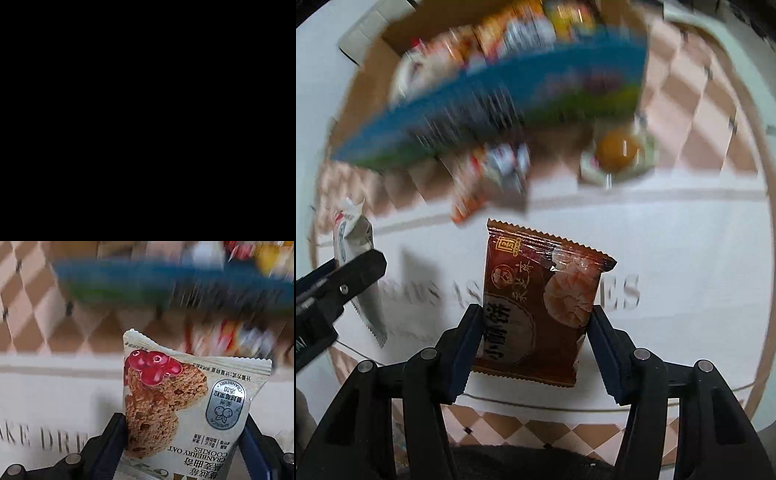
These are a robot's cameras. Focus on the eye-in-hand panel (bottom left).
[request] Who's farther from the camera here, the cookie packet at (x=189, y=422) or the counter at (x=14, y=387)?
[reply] the counter
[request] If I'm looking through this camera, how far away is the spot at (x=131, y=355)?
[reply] 10.9 centimeters
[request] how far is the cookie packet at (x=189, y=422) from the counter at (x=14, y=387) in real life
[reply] 25.9 centimeters
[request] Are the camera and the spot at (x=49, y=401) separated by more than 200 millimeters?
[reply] yes
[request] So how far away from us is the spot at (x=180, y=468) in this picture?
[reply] 10.3 centimeters
